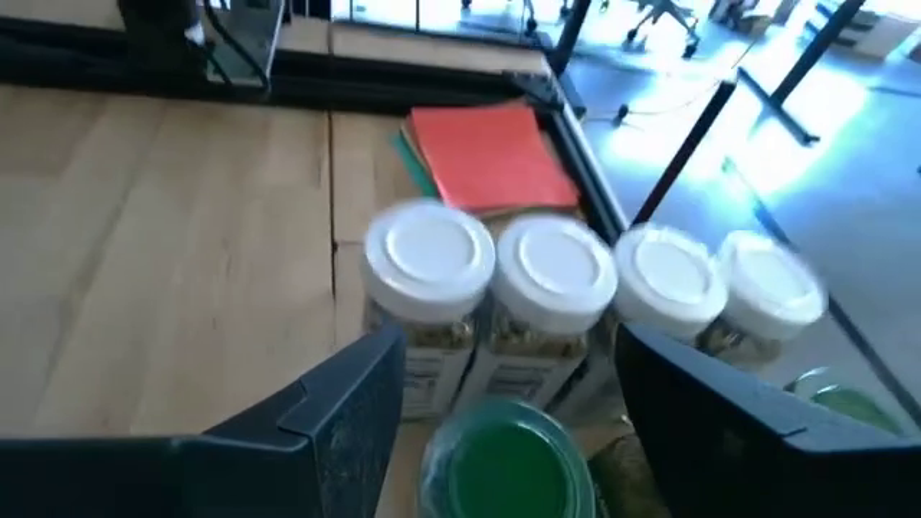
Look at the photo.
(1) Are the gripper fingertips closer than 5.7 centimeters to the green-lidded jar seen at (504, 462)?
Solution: Yep.
